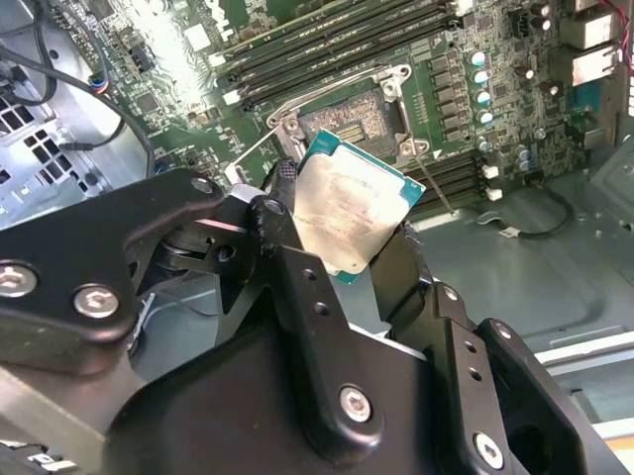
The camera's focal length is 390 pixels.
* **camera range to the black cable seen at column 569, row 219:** 265 mm
